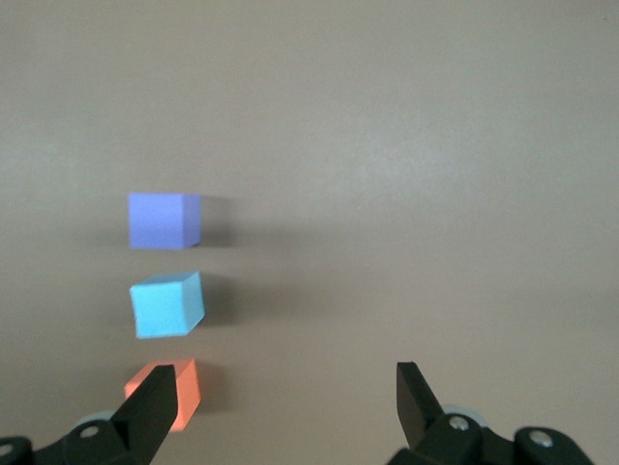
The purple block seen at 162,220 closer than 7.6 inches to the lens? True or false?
False.
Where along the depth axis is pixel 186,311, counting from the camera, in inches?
Approximately 16.7 inches.
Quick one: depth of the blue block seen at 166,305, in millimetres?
Approximately 417 millimetres.
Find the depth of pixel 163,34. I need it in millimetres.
Approximately 443 millimetres.
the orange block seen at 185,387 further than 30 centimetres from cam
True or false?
True.
